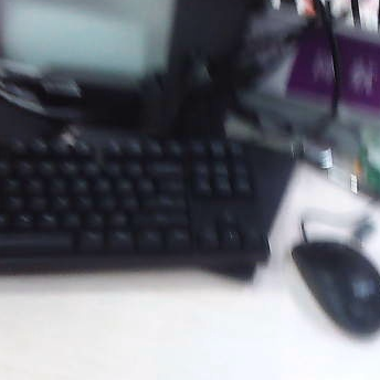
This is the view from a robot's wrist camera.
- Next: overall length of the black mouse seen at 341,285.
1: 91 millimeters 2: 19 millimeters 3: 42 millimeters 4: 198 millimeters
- 1
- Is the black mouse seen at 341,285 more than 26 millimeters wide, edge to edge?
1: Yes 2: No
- 1
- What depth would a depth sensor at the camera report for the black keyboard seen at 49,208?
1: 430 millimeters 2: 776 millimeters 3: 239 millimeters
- 1
